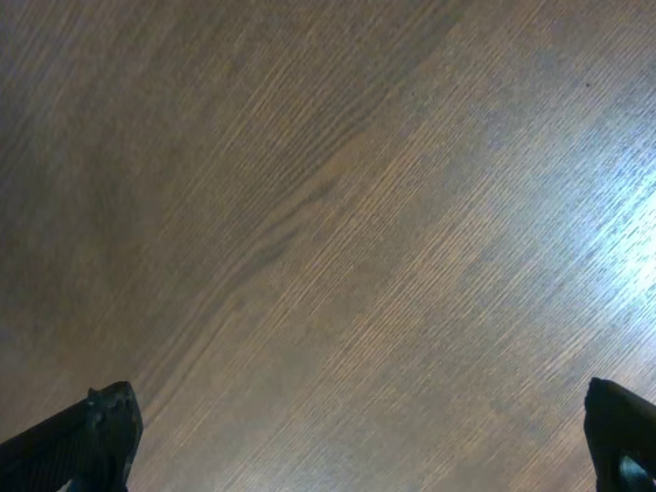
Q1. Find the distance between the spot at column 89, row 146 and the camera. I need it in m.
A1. The camera is 0.288 metres from the spot at column 89, row 146.

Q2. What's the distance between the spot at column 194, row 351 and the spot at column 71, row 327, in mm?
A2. approx 87 millimetres

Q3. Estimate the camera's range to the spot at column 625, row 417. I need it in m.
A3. That's 0.075 metres.

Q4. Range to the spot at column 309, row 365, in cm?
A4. About 29.5 centimetres.

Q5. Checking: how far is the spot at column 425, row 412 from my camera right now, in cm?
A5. It's roughly 29.2 centimetres from the lens.

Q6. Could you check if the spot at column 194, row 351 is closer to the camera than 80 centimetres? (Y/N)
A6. Y

